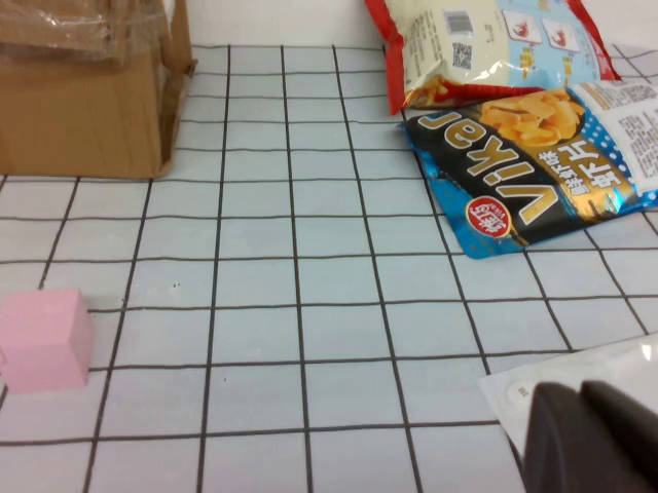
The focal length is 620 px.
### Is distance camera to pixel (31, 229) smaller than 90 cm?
yes

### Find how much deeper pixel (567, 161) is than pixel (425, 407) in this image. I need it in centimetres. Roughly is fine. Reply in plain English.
The depth offset of pixel (567, 161) relative to pixel (425, 407) is 11 cm.

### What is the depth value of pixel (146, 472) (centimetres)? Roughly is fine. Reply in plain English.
The camera's distance to pixel (146, 472) comes out to 29 cm.

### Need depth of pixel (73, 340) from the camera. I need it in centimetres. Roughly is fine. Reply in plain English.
From the viewpoint of this photo, pixel (73, 340) is 30 cm away.

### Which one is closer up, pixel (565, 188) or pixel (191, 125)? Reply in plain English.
Between pixel (191, 125) and pixel (565, 188), the nearer to the camera turns out to be pixel (565, 188).

